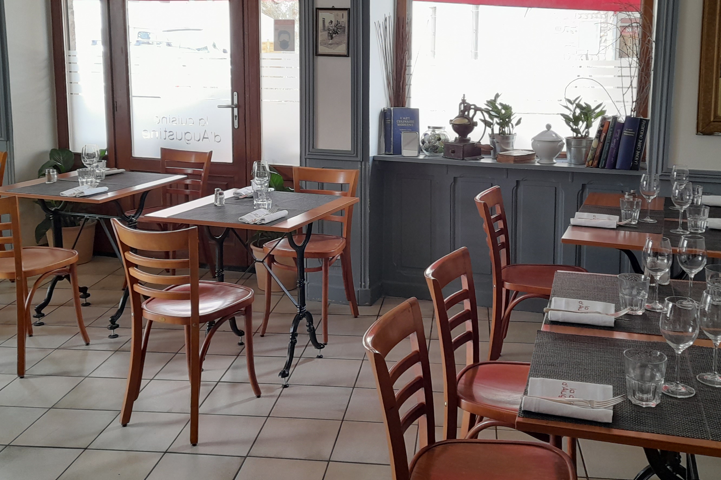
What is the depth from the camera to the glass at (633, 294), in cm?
214.3
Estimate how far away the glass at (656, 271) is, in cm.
217.8
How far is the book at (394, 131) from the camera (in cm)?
459.6
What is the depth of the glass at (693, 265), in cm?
216.5
